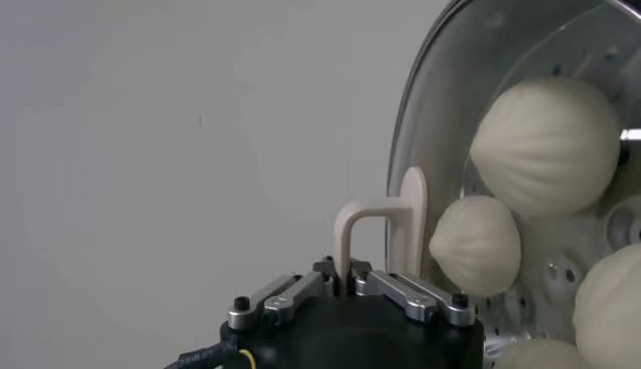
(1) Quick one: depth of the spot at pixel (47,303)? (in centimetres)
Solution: 48
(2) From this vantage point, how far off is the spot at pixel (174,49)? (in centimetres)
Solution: 45
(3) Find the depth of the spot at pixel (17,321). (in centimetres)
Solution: 48
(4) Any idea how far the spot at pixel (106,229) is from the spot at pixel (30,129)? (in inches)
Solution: 7
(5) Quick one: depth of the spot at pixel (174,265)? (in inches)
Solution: 19
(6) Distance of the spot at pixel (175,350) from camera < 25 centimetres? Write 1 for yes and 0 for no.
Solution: 0
